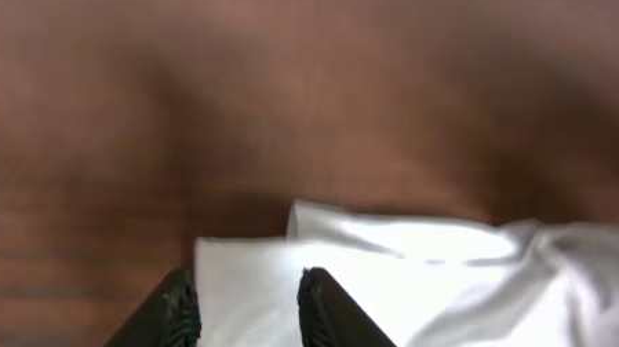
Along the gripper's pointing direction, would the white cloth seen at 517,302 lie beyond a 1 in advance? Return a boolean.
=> True
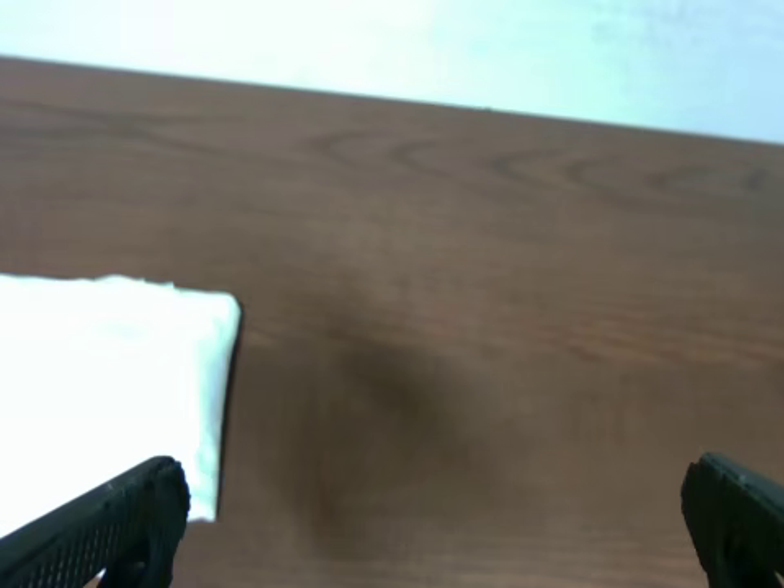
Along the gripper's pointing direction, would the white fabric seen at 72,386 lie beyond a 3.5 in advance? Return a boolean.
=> True
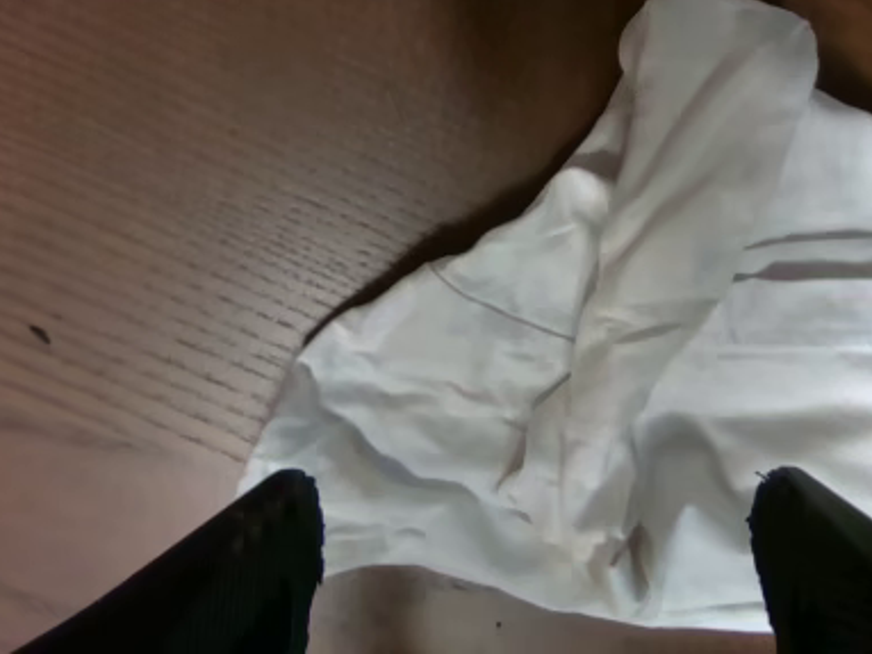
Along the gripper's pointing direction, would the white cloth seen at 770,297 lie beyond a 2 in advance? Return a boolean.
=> True
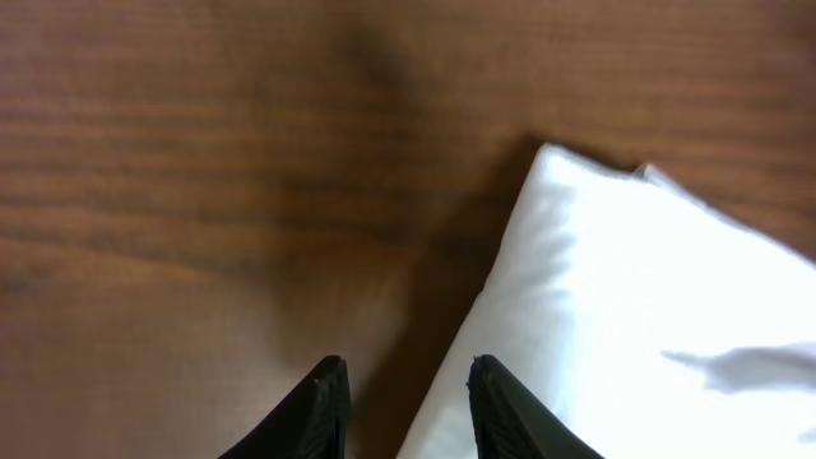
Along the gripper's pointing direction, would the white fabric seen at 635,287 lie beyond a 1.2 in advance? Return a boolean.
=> True
